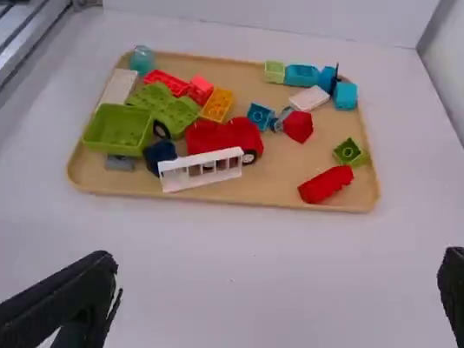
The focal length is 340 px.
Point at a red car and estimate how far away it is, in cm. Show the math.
Position in the image: (205, 135)
Edges: (187, 144), (260, 139)
Size in the image = √((260 - 187)² + (144 - 139)²) = 73 px
Actual size ≈ 9.2 cm
Depth = focal length × actual size / size in the image = 340 × 9.2 / 73 = 42.8 cm
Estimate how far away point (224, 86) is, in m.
0.536
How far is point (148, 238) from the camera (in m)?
0.360
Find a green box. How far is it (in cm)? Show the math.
Position in the image: (118, 130)
Edges: (89, 123), (151, 137)
Size in the image = √((151 - 89)² + (137 - 123)²) = 64 px
Actual size ≈ 7.2 cm
Depth = focal length × actual size / size in the image = 340 × 7.2 / 64 = 38.2 cm
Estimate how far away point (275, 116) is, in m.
0.509
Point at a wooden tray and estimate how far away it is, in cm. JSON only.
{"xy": [269, 182], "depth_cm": 43.0}
